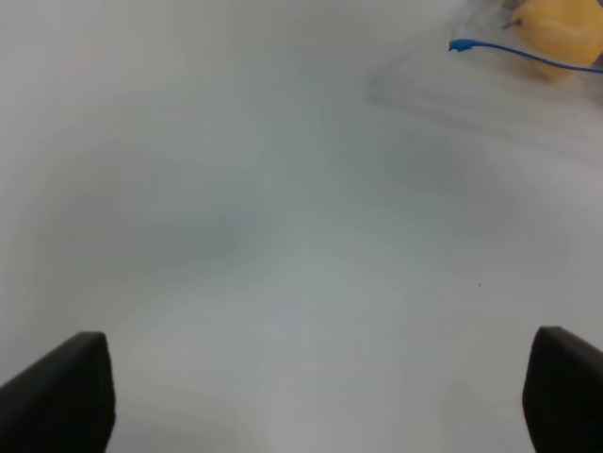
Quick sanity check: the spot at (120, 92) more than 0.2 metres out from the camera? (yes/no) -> Yes.
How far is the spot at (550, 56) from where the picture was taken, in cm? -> 51.2 centimetres.
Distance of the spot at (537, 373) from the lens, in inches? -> 4.7 inches.
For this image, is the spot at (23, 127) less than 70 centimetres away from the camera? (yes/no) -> Yes.
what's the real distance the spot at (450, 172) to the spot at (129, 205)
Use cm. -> 26.9 centimetres.
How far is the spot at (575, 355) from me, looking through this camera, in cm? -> 10.5 centimetres.
